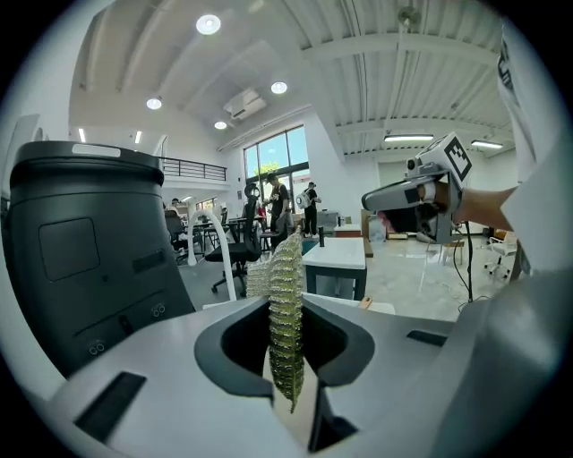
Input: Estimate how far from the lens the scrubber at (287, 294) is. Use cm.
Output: I'd say 8.8 centimeters.
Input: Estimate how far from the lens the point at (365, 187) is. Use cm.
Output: I'd say 387.9 centimeters.
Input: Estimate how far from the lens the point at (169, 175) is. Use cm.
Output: I'd say 406.0 centimeters.
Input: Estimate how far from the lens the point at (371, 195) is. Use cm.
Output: I'd say 16.9 centimeters.
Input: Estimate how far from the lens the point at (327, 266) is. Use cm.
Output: I'd say 79.2 centimeters.
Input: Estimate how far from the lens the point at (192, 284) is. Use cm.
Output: I'd say 156.3 centimeters.
